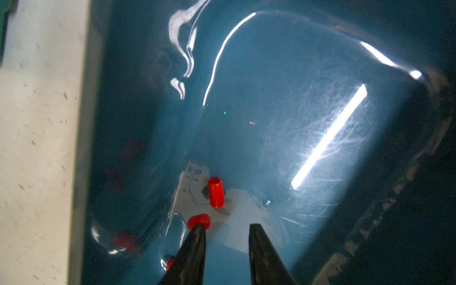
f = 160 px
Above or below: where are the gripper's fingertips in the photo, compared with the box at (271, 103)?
The gripper's fingertips appear below the box at (271, 103) in the photo.
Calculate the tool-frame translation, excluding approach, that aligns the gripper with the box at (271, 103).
To line the gripper up with the box at (271, 103) in its own frame, it should move 2.8 centimeters right and 6.3 centimeters up.
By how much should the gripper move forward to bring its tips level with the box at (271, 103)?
Depth-wise, along the approach, the box at (271, 103) lies in front of the fingers by 3.6 centimeters.
